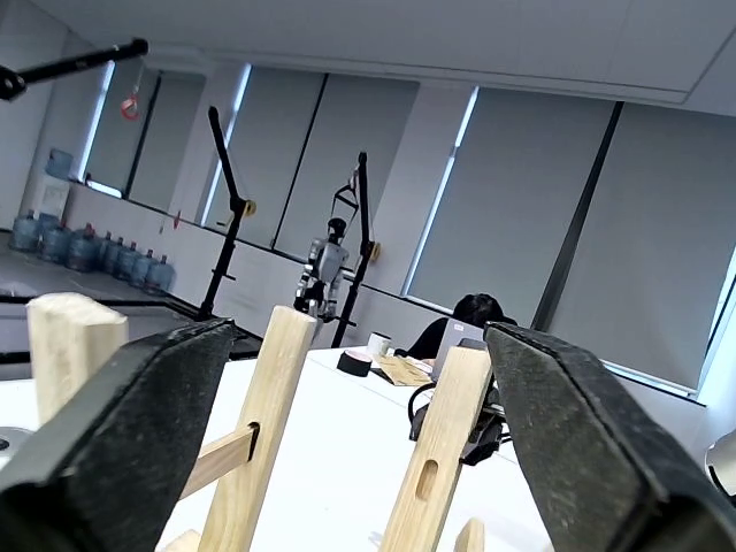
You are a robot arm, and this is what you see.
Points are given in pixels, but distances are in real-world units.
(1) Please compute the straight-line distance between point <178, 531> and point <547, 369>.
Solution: 362 mm.
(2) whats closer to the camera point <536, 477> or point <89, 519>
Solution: Point <89, 519>.
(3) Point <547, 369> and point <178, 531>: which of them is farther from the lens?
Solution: Point <178, 531>.
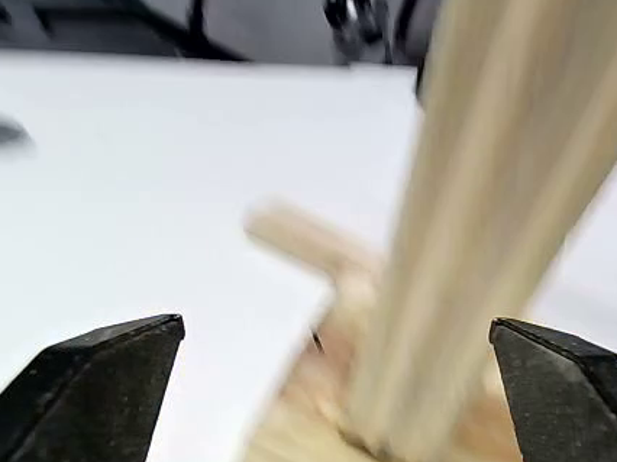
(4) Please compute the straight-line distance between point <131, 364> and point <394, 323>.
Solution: 94 mm.
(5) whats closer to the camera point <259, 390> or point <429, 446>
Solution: Point <429, 446>.
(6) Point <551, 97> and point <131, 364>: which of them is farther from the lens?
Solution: Point <551, 97>.
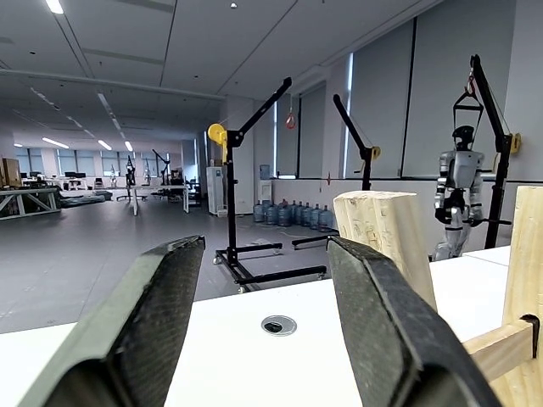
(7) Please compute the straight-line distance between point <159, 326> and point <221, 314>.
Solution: 419 mm.
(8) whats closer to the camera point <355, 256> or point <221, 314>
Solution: Point <355, 256>.
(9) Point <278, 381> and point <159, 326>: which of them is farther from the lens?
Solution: Point <278, 381>.
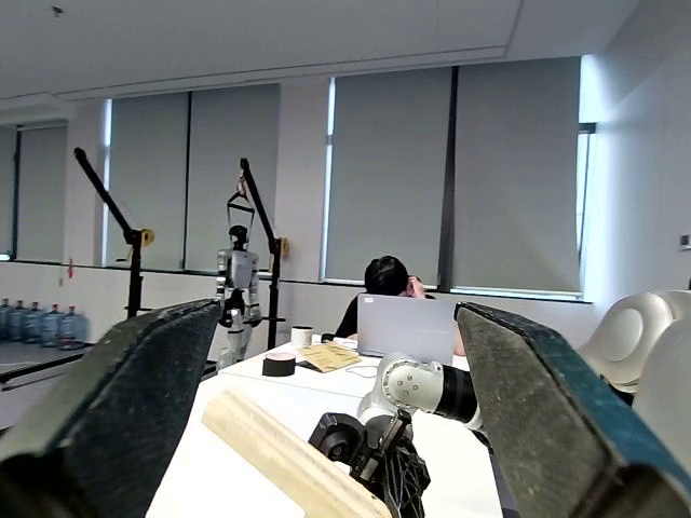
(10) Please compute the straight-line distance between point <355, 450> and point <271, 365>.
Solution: 600 mm.
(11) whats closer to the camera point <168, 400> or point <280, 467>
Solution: Point <168, 400>.
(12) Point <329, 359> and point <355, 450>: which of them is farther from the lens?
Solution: Point <329, 359>.
